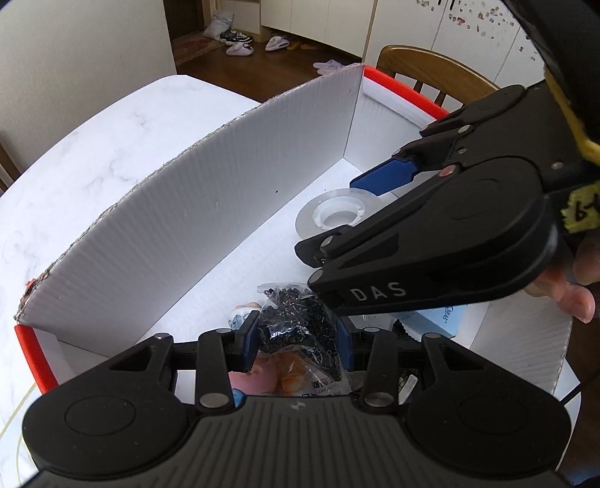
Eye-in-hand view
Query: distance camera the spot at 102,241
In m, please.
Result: around 0.103 m
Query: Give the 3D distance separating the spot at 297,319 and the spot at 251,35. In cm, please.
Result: around 269.6 cm
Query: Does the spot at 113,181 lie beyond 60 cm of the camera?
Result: nope
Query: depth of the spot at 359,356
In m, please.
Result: around 0.093 m
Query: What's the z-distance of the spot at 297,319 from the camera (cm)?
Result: around 13.6 cm
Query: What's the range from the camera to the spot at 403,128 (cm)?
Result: around 18.4 cm
